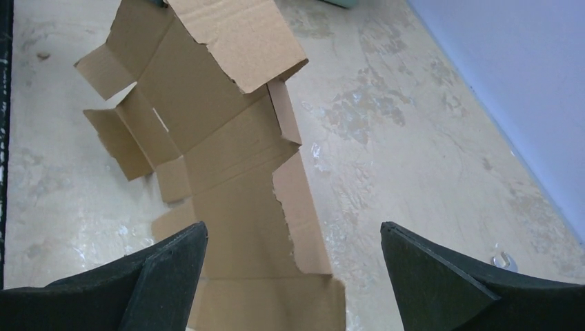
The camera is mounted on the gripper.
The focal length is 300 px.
<question>how far left-right is the cardboard located at (x=200, y=127) relative to the hand
I need it in cm. No need to be exact.</question>
<answer>left 9 centimeters</answer>
<question>Quick one: depth of the cardboard located at (x=200, y=127) (cm)? No need to be exact.</question>
<answer>28 centimeters</answer>
